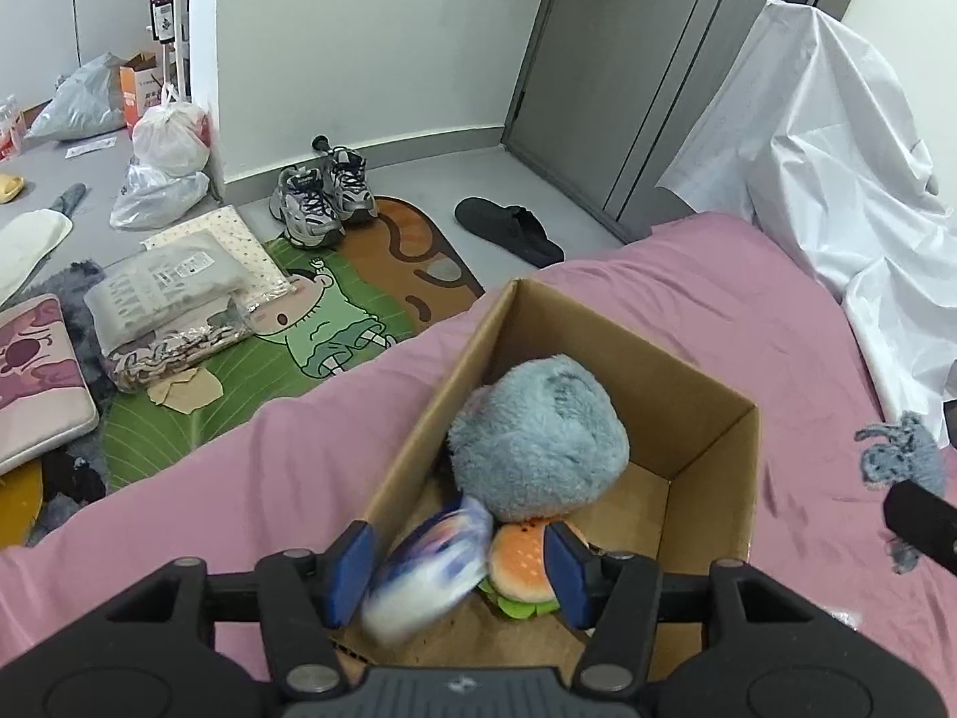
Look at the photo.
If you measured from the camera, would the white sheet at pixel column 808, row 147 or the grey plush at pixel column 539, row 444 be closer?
Should be the grey plush.
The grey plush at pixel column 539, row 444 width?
Maybe 9.0 cm.
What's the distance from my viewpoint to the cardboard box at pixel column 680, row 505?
About 27.5 cm.
